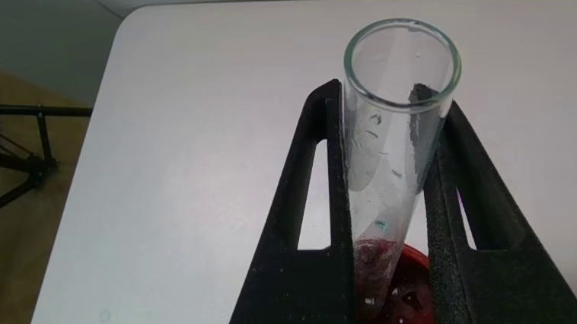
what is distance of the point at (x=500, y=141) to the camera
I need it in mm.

287

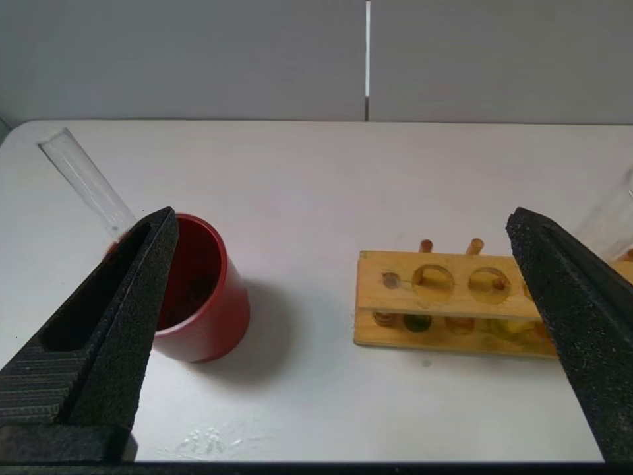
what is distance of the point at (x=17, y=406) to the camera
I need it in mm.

63

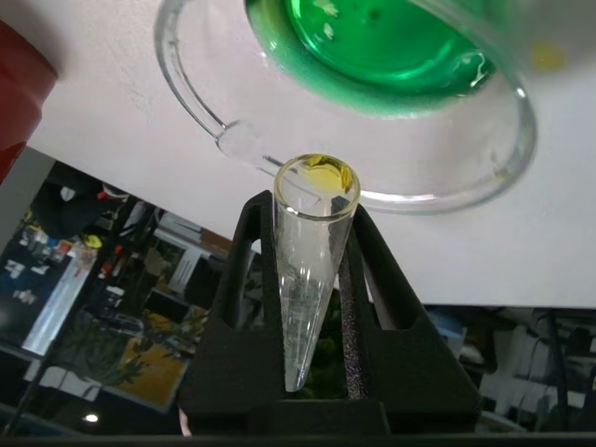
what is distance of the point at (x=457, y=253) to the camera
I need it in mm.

259

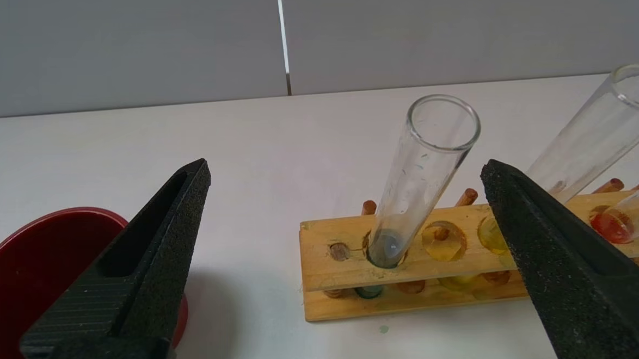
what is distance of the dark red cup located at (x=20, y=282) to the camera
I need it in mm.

184

